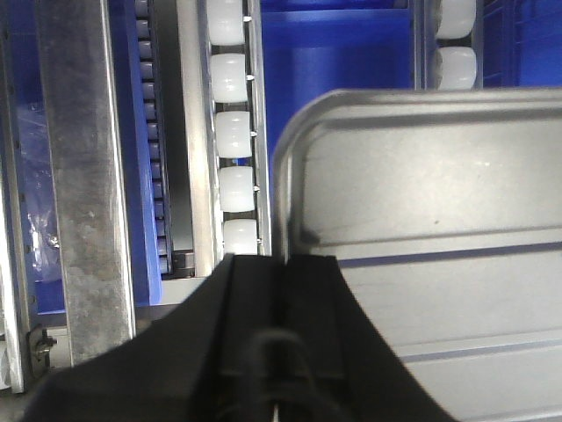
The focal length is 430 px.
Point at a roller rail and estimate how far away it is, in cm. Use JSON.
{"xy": [235, 141], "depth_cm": 27.3}
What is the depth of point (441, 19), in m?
0.27
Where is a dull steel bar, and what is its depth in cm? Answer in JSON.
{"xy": [88, 176], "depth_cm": 24.8}
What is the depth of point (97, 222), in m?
0.25
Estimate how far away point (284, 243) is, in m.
0.12
